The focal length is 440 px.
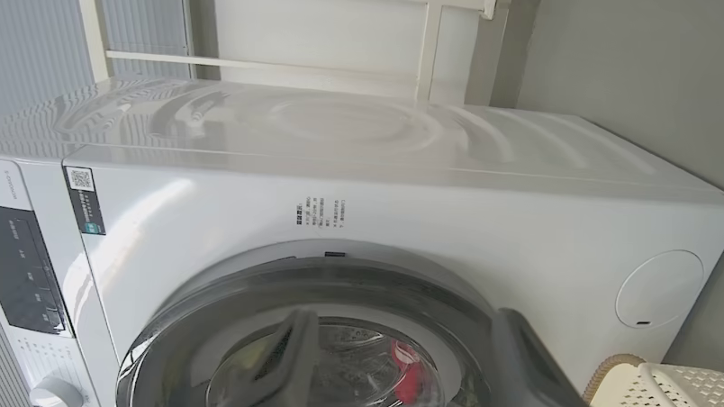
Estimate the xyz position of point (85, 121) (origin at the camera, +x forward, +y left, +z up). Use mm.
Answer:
(457, 272, 80)

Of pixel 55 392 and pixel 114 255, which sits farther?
pixel 55 392

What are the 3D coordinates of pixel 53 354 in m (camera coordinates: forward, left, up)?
(0.470, 0.330, -0.161)

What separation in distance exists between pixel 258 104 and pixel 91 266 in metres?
0.27

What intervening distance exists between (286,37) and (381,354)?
759 mm

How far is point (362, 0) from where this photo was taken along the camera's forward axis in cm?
102.0

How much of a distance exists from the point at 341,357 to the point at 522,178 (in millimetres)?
314

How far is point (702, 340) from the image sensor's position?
1.570 ft

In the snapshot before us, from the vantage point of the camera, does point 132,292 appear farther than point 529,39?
No

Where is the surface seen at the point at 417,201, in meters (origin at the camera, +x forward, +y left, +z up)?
(0.398, -0.049, 0.002)

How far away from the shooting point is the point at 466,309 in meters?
0.40

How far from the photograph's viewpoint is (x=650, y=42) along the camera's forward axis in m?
0.62

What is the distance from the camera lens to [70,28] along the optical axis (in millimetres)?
980

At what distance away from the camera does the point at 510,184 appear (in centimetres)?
41.7

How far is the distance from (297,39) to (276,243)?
75.1cm

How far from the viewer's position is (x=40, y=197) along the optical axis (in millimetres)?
389

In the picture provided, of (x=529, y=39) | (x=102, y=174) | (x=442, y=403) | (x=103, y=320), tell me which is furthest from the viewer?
(x=529, y=39)

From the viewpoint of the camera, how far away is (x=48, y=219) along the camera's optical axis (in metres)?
0.40

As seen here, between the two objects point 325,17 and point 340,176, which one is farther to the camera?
point 325,17

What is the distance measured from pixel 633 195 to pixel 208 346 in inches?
17.45

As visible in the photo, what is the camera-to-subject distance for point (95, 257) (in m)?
0.41

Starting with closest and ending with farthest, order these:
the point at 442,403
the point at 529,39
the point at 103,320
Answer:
1. the point at 103,320
2. the point at 442,403
3. the point at 529,39

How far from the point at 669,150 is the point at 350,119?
1.375 ft
